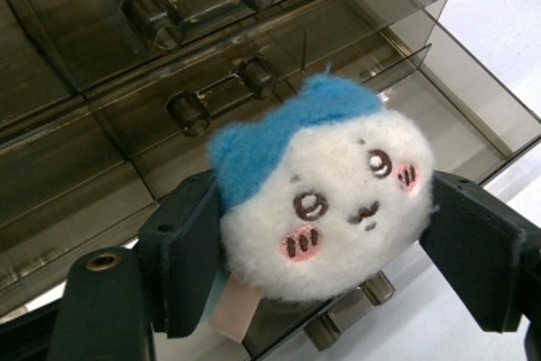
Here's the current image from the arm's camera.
Which would take less wrapping paper to cover completely, the small pink tag at x=241, y=296 or the small round white plush toy at x=323, y=167?
Options: the small pink tag | the small round white plush toy
the small pink tag
In a smallest-to-largest lineup, would putting the small pink tag at x=241, y=296 before the small round white plush toy at x=323, y=167 be a mistake?
Options: yes | no
no
Reading the picture as a north-up map, is the small pink tag at x=241, y=296 further south than the small round white plush toy at x=323, y=167?
Options: no | yes
yes
When a scanner sweeps this picture from top to bottom, does it reach the small pink tag at x=241, y=296 earlier than the small round white plush toy at x=323, y=167?
Options: yes | no
no
To carry something from the small pink tag at x=241, y=296 over to the small round white plush toy at x=323, y=167, which direction in the camera image does the arm travel, right or left?
Options: left | right
right
